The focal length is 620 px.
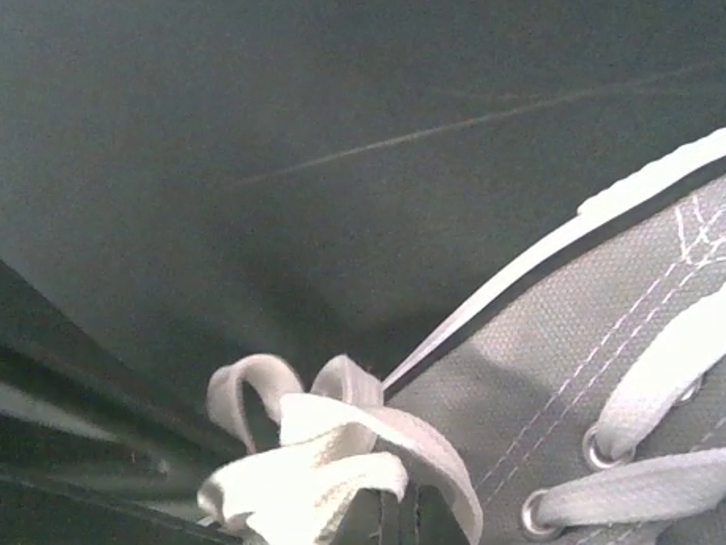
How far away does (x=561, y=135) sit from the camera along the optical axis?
0.14 m

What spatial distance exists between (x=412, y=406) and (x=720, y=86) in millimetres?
92

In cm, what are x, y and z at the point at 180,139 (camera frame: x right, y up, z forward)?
(-5.2, 3.7, 17.8)

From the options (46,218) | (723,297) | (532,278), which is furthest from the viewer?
(46,218)

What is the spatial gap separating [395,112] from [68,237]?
10.9 centimetres

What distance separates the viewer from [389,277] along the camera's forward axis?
0.15 metres

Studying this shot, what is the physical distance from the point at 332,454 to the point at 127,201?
11.8cm

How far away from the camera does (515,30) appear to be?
14.4 centimetres

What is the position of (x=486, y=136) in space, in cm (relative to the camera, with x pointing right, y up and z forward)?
(2.9, 3.2, 14.5)

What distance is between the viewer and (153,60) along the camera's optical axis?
18.4cm

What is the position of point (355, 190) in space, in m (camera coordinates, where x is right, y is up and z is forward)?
(-0.002, 0.020, 0.157)

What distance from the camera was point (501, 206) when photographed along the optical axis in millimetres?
143

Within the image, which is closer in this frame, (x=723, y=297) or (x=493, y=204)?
(x=723, y=297)

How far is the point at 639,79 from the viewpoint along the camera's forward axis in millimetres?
133

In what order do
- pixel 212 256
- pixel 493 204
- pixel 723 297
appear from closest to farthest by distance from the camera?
pixel 723 297, pixel 493 204, pixel 212 256

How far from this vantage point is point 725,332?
8.9 centimetres

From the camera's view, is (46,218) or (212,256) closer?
(212,256)

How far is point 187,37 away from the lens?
0.590ft

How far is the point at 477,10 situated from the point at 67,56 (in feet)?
0.42

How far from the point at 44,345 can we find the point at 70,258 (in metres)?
0.10

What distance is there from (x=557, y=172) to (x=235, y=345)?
0.305ft

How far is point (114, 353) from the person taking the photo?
0.18 meters

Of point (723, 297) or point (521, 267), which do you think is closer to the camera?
point (723, 297)
